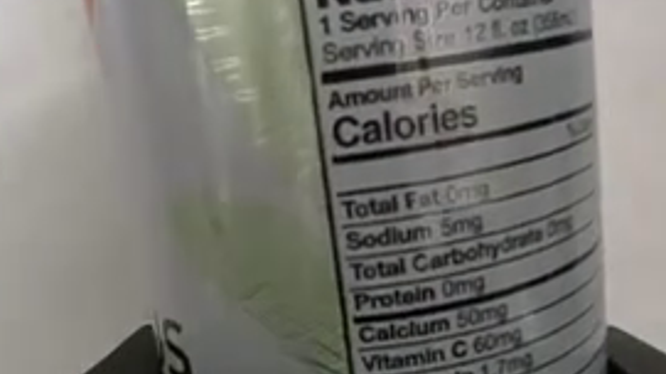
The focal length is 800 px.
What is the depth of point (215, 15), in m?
0.066
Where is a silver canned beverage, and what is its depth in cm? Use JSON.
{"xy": [350, 89], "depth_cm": 6.5}
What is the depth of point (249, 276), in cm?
7.0
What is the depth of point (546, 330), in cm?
7.2
